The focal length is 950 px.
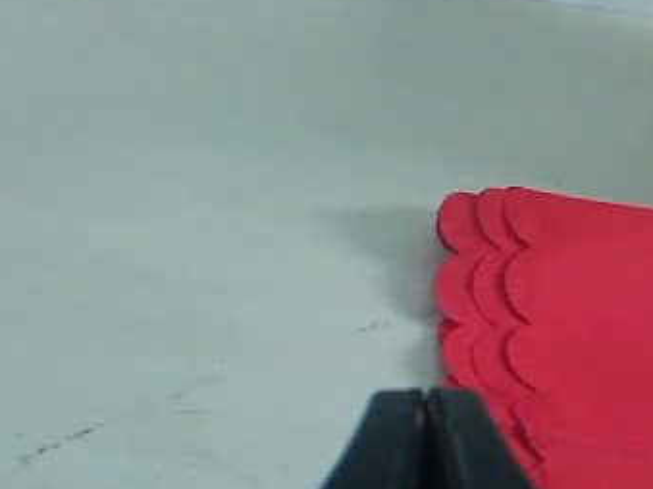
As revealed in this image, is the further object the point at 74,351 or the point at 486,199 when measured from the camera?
the point at 486,199

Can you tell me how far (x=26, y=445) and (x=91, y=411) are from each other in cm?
2.3

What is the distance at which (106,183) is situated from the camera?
0.436 metres

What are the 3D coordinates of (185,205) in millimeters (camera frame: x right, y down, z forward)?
(-62, -18, 429)

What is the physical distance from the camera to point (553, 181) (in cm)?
46.6

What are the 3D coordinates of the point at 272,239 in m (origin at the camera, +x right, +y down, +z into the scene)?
(-0.023, -0.002, 0.414)

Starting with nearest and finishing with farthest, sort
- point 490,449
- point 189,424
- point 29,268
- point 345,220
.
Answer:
point 490,449 < point 189,424 < point 29,268 < point 345,220

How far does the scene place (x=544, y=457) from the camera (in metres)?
0.317

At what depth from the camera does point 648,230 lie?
402 millimetres

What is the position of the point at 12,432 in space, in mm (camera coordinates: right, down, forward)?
(-101, 61, 327)

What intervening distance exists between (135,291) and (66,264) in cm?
3.2

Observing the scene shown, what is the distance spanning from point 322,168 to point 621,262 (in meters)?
0.151

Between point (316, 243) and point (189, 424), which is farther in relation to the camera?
point (316, 243)

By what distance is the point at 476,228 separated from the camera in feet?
1.343

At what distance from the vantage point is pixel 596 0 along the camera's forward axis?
0.637 meters

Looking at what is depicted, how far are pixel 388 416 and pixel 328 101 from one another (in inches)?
16.33

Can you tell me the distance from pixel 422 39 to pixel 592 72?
0.106 m

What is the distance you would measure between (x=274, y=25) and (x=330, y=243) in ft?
0.689

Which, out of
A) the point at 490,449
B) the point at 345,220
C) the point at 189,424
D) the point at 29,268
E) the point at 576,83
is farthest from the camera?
the point at 576,83

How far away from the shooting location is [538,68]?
561 mm

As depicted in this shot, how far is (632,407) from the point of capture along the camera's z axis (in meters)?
0.335

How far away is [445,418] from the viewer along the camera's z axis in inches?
4.12
